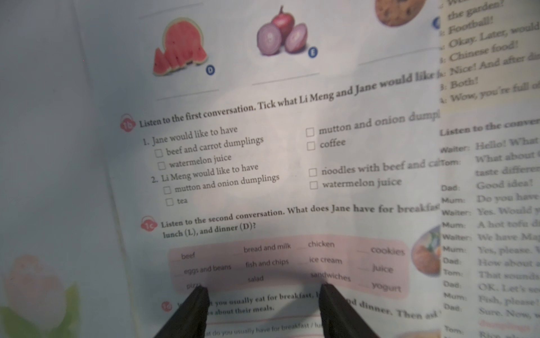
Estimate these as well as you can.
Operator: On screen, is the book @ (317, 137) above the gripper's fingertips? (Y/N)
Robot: Y
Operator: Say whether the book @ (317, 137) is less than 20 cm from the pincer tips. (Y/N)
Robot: Y
